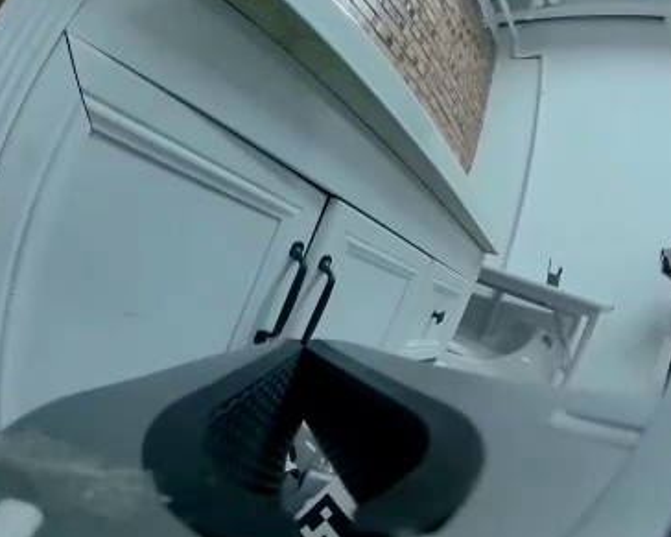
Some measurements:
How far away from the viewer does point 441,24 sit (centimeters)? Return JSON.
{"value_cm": 105.1}
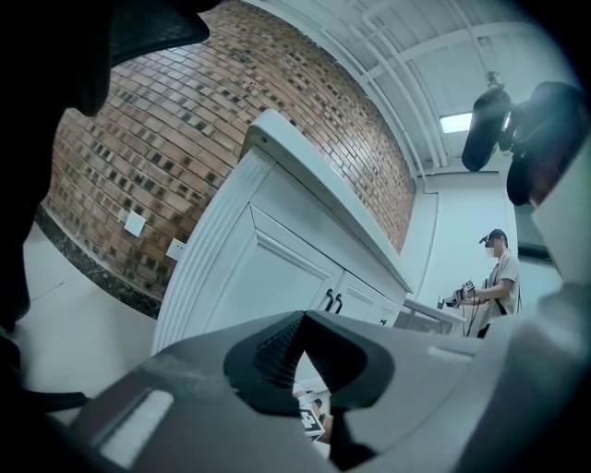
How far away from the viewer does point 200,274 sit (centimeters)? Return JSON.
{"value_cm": 19.0}
